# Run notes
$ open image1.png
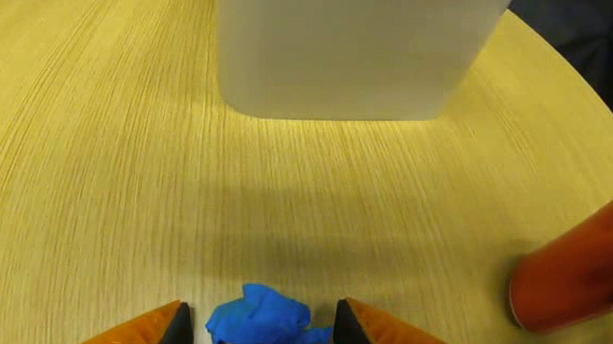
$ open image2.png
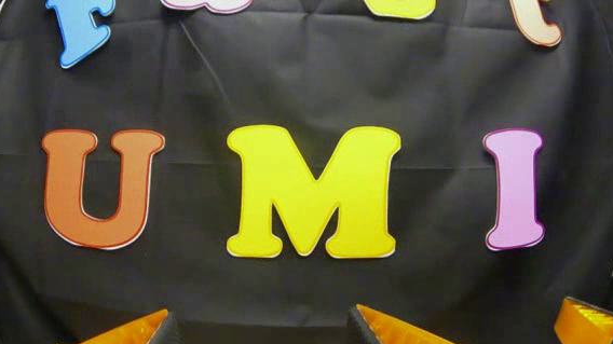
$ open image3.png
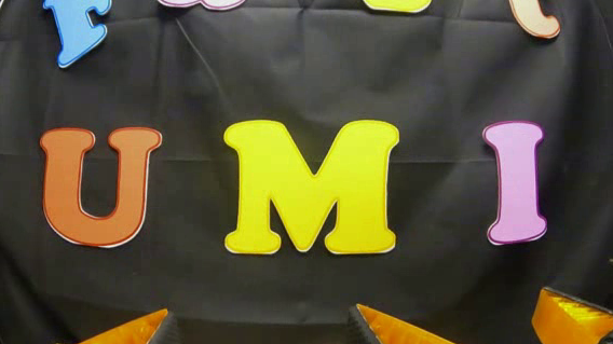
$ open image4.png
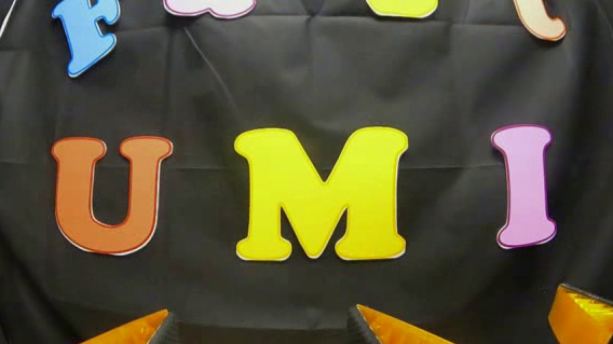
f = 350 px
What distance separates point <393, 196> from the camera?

I'd say 63.3 cm.

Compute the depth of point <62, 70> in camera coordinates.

Depth: 61.7 cm.

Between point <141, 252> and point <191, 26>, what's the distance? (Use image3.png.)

It comes to 53.5 cm.

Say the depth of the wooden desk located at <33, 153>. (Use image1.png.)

Maybe 15.2 cm.

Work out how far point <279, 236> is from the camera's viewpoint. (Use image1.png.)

Looks like 15.6 cm.

